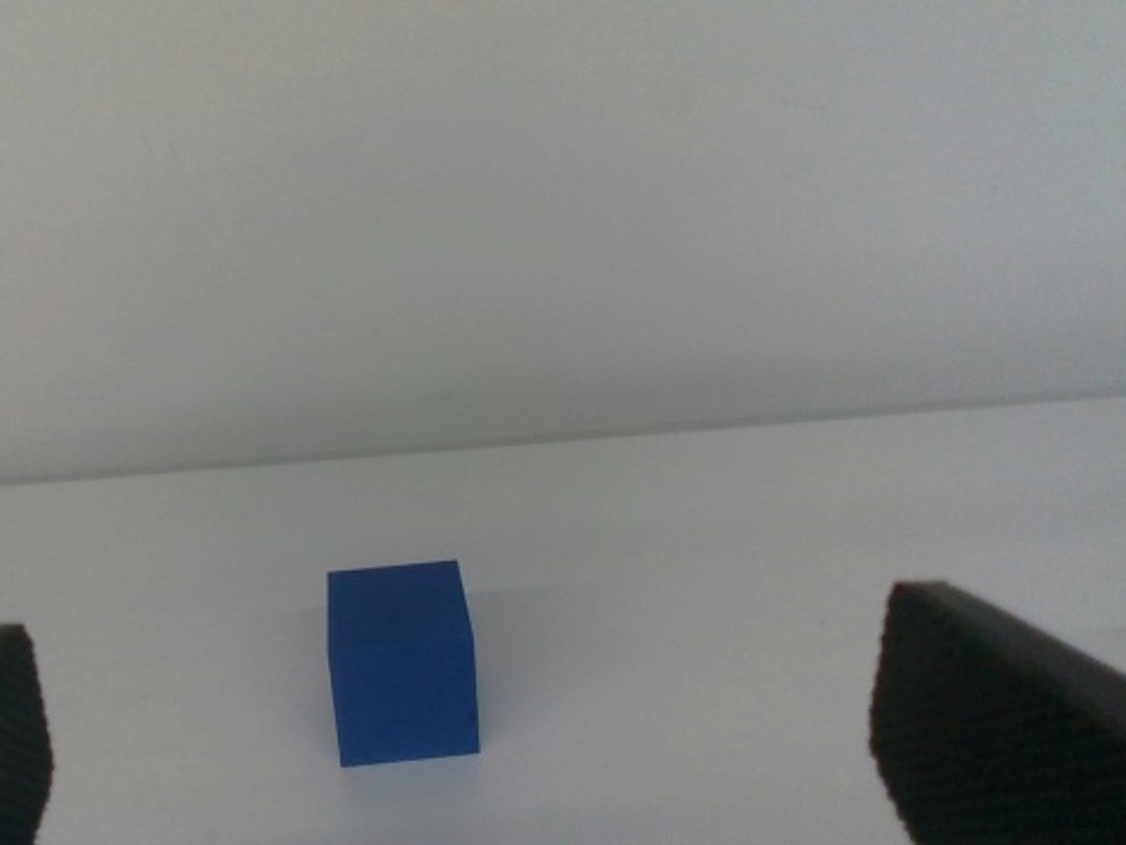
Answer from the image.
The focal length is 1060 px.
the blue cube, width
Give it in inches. 1.9 inches
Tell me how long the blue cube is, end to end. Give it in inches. 2.7 inches
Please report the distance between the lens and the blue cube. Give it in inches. 13.9 inches
